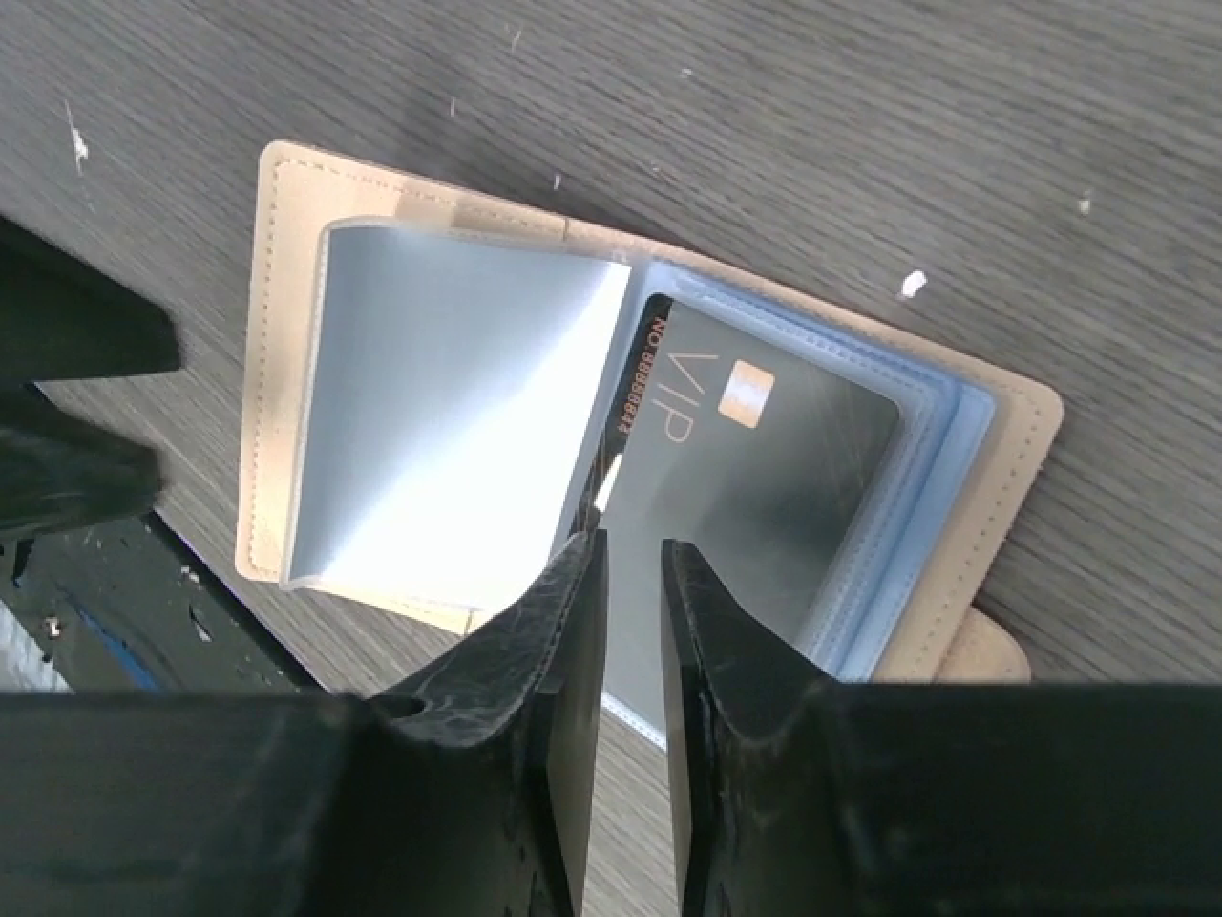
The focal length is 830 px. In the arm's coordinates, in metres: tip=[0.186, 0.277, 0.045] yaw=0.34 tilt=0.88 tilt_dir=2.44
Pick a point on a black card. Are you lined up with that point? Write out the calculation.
Black card: pixel (747, 438)
Spot straight below the gripper: (706, 520)
Offset right in the picture: about 0.016 m
Offset up in the picture: about 0.021 m
Picture right, in the arm's axes = (cos(yaw), sin(yaw)) = (cos(0.34), sin(0.34)) = (0.943, 0.333)
Picture up, in the arm's axes = (-sin(yaw), cos(yaw)) = (-0.333, 0.943)
Move = offset right * picture right + offset up * picture up = 0.016 * (0.943, 0.333) + 0.021 * (-0.333, 0.943) = (0.008, 0.025) m
Target = tip + move = (0.186, 0.277) + (0.008, 0.025) = (0.194, 0.302) m
Length of the move = sqrt(0.008^2 + 0.025^2) = 0.026 m
Lined up (within 0.02 m)? 0.026 >= 0.02, so no
